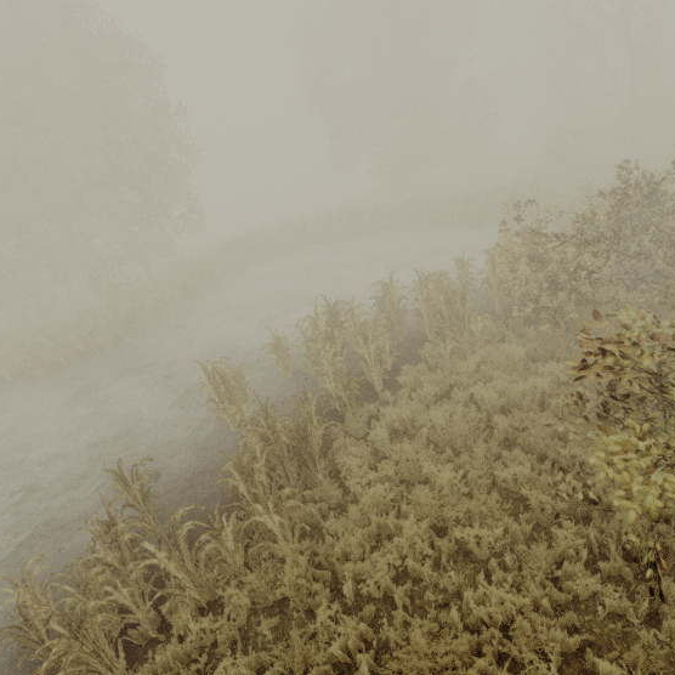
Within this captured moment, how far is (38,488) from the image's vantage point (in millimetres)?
9354

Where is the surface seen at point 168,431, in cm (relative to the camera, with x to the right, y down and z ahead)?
(-452, 251, 1029)

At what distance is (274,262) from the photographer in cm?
2571

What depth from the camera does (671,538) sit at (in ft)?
15.7

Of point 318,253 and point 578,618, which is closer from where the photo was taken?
point 578,618

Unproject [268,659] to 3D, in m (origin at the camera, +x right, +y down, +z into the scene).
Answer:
(-0.83, 3.87, 4.64)

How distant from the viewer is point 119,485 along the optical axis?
6615mm

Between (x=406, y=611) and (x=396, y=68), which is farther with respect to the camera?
(x=396, y=68)

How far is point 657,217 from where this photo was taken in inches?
349

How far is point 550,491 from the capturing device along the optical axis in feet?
18.0

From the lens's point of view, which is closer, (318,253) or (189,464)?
(189,464)

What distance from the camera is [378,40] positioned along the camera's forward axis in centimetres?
2908

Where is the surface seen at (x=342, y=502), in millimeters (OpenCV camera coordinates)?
(91, 2871, 6770)

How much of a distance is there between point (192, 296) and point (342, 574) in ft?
58.3

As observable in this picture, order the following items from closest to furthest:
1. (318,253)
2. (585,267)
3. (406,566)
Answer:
(406,566) < (585,267) < (318,253)

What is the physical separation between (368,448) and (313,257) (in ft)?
60.9

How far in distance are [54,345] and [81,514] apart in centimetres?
1123

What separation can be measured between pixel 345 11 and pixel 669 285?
103 feet

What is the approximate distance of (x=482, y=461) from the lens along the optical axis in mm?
6478

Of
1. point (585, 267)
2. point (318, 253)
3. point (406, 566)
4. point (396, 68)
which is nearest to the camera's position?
point (406, 566)
